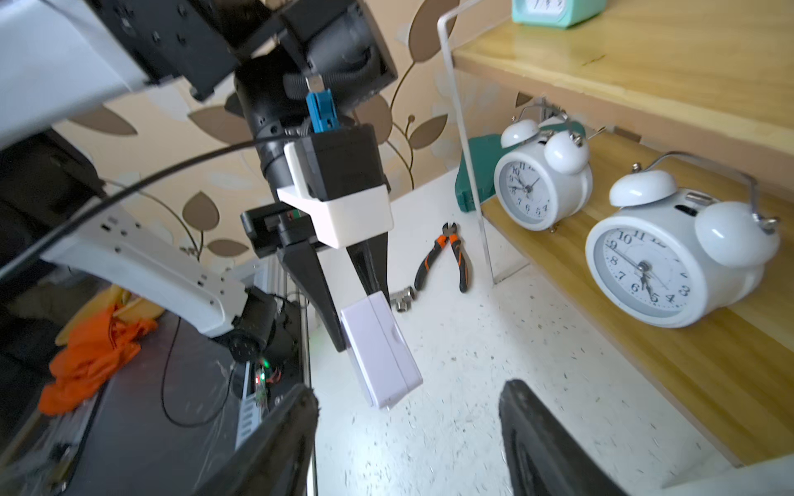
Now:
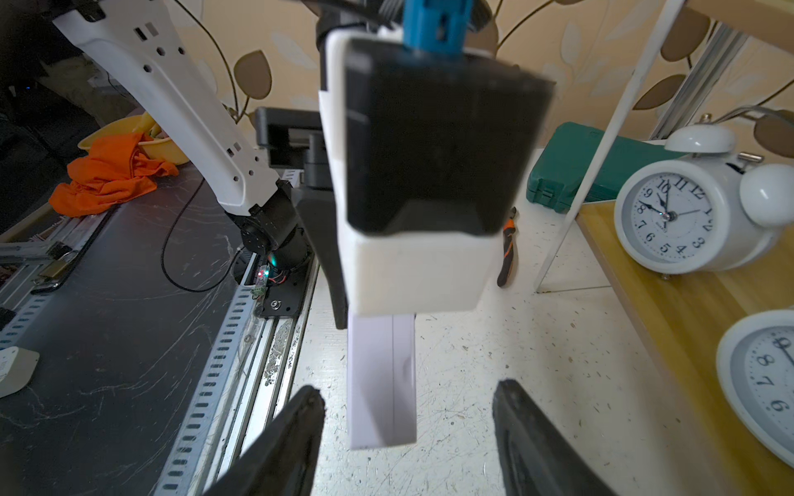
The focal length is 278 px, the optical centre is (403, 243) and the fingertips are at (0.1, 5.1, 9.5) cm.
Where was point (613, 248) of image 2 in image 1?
[511, 225]
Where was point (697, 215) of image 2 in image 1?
[540, 182]
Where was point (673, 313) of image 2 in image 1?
[565, 254]
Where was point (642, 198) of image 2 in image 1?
[510, 183]
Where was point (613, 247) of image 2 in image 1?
[512, 225]
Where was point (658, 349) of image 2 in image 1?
[561, 285]
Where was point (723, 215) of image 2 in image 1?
[546, 177]
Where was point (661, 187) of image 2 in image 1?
[515, 172]
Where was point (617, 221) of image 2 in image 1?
[503, 205]
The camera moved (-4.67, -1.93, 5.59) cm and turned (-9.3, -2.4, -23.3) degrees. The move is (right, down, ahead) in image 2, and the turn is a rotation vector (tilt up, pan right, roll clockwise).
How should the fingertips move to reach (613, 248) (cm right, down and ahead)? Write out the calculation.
In image 1: (511, 225)
Lens distortion: small
With the camera's turn undone = (511, 225) rotated by (9.3, 2.4, 23.3) degrees = (533, 228)
Disparity in x = 533 − 613 = -80 px
Pixels from centre = 533 − 403 = 130 px
Depth = (focal length × move right − pixels from centre × move ahead) ÷ disparity = (278 × (-4.67) − 130 × 5.59) ÷ (-80) = (-1298.26 − 726.7) ÷ (-80) = -2024.96 ÷ (-80) = 25.3 cm
Right of the camera = (x − centre x) × depth ÷ focal length = (613 − 403) × 25.3 ÷ 278 = 19.1 cm
Down from the camera = (y − centre y) × depth ÷ focal length = (248 − 243) × 25.3 ÷ 278 = 0.5 cm
Offset = (right, down, depth) − fingertips = (19.1, 0.5, 25.3) − (0.1, 5.1, 9.5) = (19.0, -4.6, 15.8) cm
Would closing now pinch that exact spot? no
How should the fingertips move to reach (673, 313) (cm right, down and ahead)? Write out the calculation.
In image 1: (565, 254)
Lens distortion: small
With the camera's turn undone = (565, 254) rotated by (9.3, 2.4, 23.3) degrees = (570, 276)
Disparity in x = 570 − 673 = -103 px
Pixels from centre = 570 − 403 = 167 px
Depth = (focal length × move right − pixels from centre × move ahead) ÷ disparity = (278 × (-4.67) − 167 × 5.59) ÷ (-103) = (-1298.26 − 933.53) ÷ (-103) = -2231.79 ÷ (-103) = 21.7 cm
Right of the camera ≈ 21.1 cm
Down from the camera ≈ 5.2 cm
Offset = (right, down, depth) − fingertips = (21.1, 5.2, 21.7) − (0.1, 5.1, 9.5) = (21.0, 0.1, 12.2) cm
Would closing now pinch that exact spot? no
